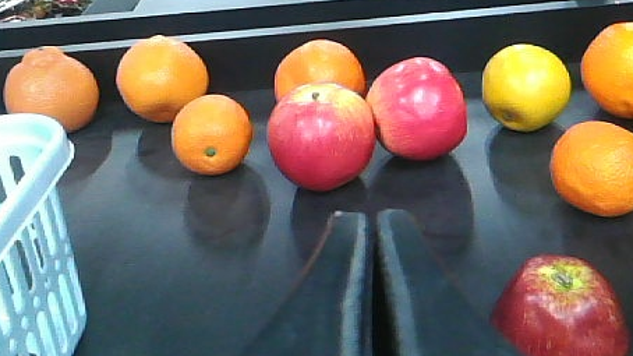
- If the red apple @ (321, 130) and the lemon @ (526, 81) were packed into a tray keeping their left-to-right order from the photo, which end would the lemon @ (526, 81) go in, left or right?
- right
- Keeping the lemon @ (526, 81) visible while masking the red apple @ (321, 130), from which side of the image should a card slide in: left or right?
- left
